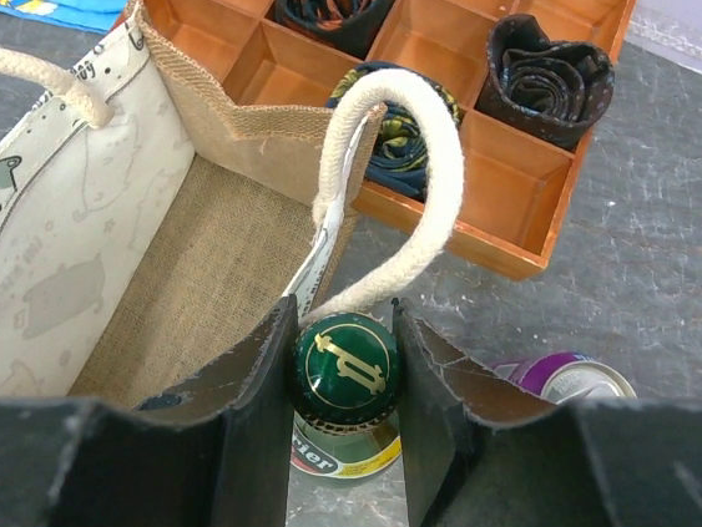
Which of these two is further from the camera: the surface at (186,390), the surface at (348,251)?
the surface at (348,251)
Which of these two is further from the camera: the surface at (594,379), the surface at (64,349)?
the surface at (64,349)
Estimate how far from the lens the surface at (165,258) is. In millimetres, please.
roughly 346 millimeters
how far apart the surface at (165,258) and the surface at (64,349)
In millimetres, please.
roughly 88 millimeters
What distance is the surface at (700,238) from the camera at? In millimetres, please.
roughly 392 millimeters
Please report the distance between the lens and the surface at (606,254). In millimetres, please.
roughly 381 millimeters
